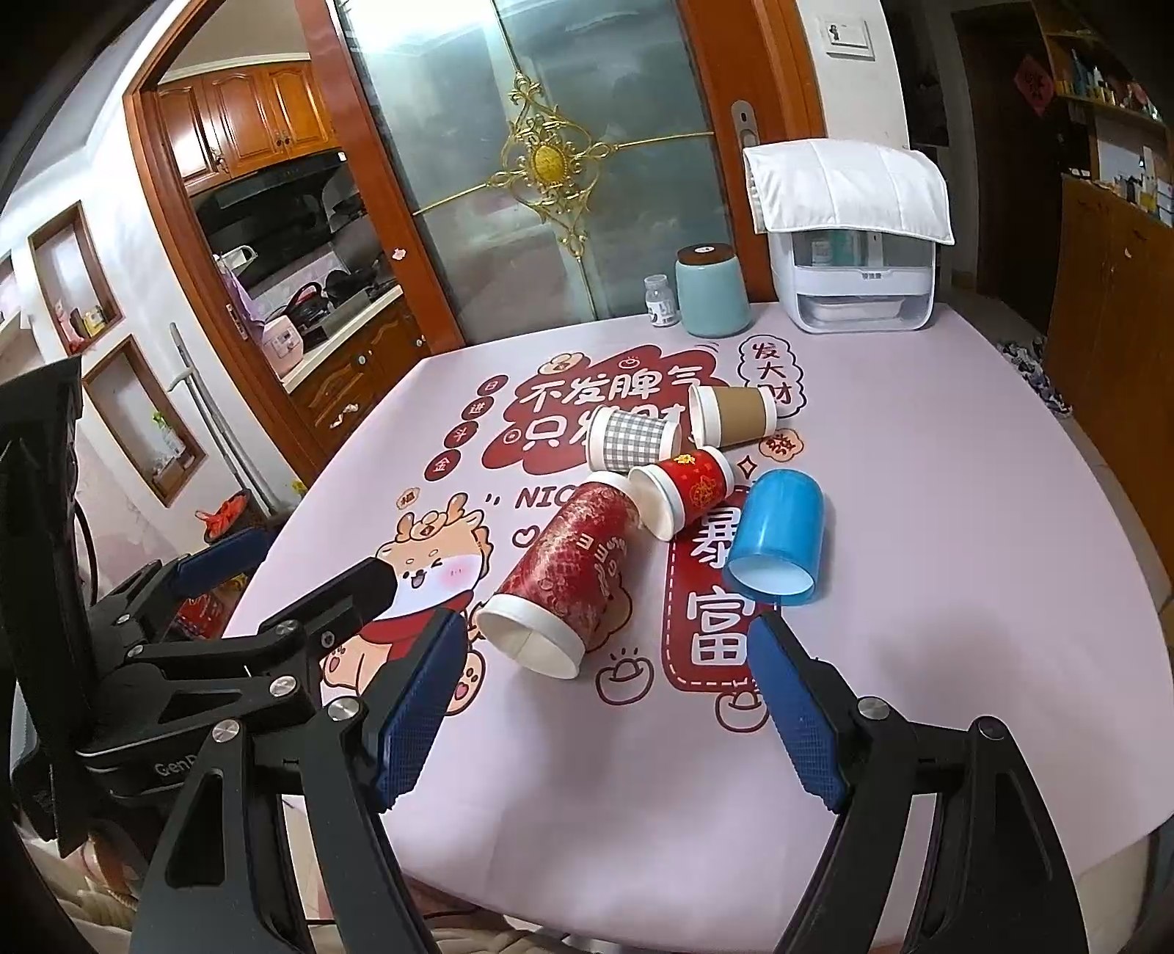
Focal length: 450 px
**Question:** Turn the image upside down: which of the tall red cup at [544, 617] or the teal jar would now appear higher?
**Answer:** the tall red cup

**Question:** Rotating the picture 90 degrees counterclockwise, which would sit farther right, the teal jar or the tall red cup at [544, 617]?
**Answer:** the tall red cup

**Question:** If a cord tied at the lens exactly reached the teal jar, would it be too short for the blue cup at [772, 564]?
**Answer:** no

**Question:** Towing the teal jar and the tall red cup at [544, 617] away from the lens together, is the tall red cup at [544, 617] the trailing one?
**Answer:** yes

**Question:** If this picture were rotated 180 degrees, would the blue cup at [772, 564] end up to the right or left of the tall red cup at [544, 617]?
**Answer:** left

